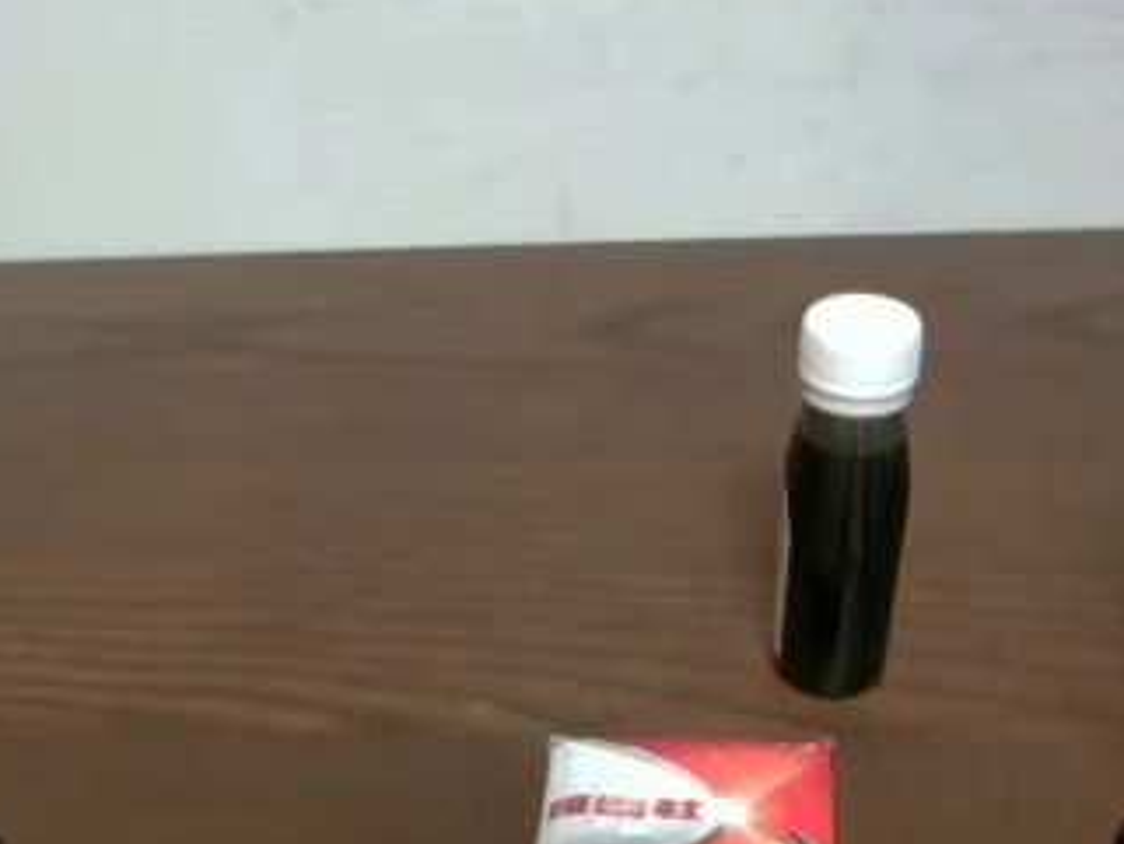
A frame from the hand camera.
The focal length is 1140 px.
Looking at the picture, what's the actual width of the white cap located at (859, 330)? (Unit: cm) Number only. 2.9
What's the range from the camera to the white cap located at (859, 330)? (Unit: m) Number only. 0.281
